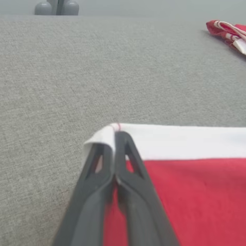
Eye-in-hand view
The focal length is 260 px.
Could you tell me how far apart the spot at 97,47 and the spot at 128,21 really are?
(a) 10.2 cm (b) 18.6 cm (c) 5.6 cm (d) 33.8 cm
a
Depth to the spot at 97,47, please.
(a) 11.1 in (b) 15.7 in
a
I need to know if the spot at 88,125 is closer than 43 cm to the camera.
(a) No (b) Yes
b
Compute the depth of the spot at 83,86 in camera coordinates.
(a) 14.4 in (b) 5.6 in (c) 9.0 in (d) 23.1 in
c
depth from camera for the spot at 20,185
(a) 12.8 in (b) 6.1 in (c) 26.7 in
b
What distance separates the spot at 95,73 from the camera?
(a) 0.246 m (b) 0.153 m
a
